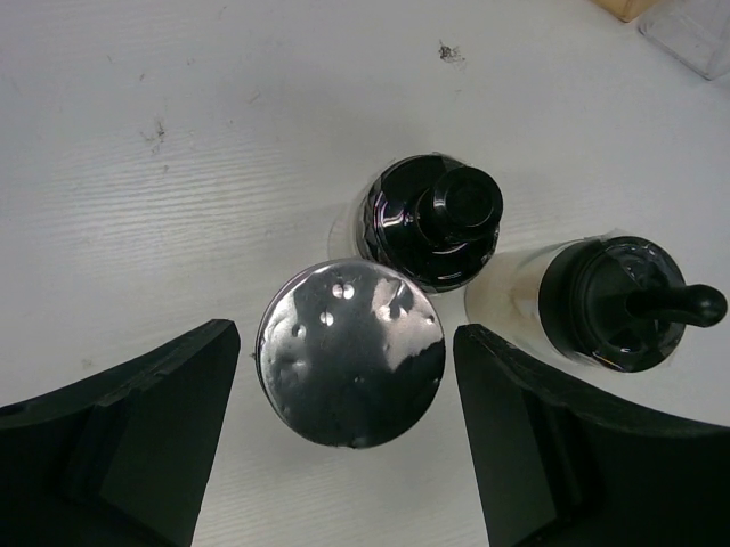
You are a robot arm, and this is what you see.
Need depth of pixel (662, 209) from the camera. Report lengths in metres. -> ~0.325 m
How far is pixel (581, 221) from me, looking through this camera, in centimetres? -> ~31.2 cm
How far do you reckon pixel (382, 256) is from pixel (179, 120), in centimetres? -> ~17.2 cm
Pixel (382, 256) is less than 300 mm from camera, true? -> Yes
